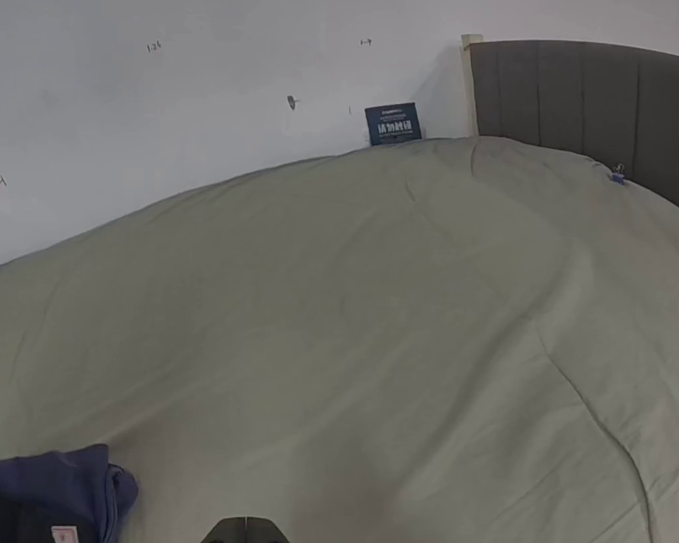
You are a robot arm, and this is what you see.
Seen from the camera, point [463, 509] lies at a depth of 7.7 in.
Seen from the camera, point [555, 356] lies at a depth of 11.9 in.
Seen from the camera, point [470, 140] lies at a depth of 41.2 in.
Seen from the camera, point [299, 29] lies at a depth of 39.3 in.
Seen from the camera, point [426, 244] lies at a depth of 19.5 in.
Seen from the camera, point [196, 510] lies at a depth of 7.9 in.
